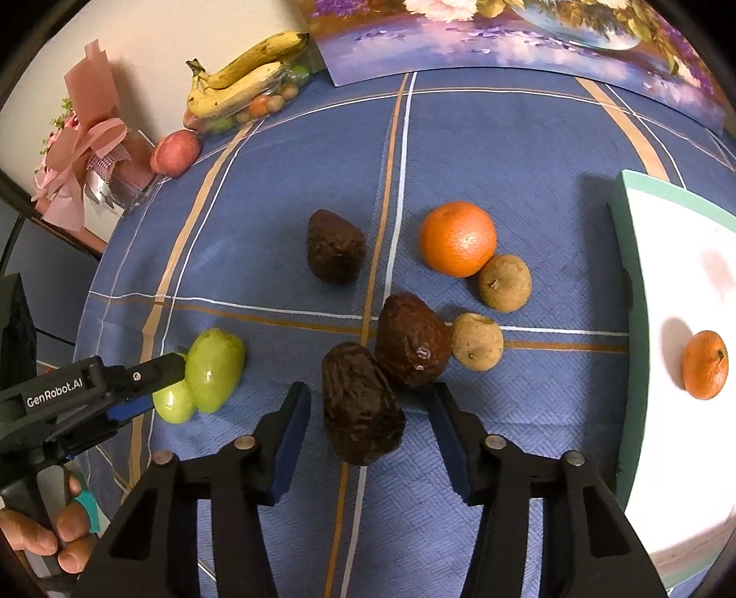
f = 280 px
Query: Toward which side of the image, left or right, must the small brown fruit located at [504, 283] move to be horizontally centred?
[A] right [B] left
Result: B
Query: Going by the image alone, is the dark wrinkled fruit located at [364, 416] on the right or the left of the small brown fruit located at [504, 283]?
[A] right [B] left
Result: B
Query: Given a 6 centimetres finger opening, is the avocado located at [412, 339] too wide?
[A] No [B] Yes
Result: A
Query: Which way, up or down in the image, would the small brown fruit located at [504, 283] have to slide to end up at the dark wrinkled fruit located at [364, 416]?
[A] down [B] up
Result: A
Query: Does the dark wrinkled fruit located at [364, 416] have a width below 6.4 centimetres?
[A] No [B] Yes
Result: B
